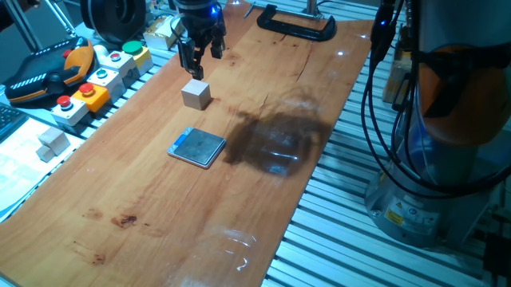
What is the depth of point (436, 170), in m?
0.660
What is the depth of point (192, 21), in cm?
72.0
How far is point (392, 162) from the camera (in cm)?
71.8
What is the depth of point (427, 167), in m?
0.666
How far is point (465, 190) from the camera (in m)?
0.670
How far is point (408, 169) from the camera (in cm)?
68.4
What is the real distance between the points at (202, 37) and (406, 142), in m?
0.459
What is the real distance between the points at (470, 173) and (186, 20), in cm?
60.5
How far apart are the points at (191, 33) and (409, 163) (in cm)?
49.6
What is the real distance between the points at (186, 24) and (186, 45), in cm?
4.3
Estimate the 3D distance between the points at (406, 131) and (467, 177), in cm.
13.2
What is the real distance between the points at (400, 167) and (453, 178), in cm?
9.0
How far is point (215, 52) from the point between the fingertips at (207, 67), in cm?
4.5
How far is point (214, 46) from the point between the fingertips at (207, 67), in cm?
5.1
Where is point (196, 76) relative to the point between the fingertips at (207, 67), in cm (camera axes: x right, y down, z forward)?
-1.8, 2.9, -4.6
